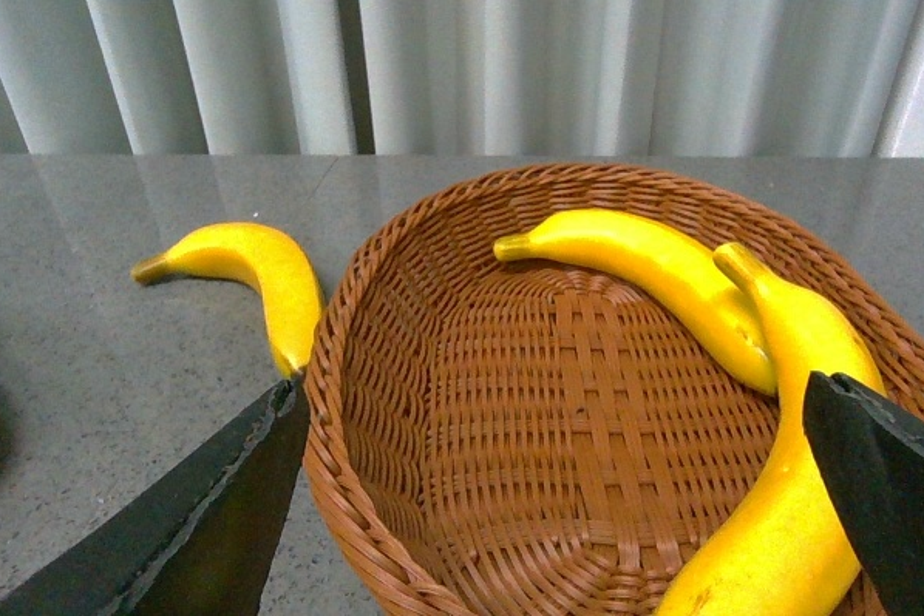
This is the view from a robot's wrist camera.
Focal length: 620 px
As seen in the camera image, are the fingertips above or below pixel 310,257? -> below
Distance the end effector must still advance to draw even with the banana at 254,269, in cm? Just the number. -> 24.9
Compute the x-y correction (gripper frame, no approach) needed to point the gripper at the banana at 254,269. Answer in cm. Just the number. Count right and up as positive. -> -15.4, -13.1
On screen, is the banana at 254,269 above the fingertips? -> yes
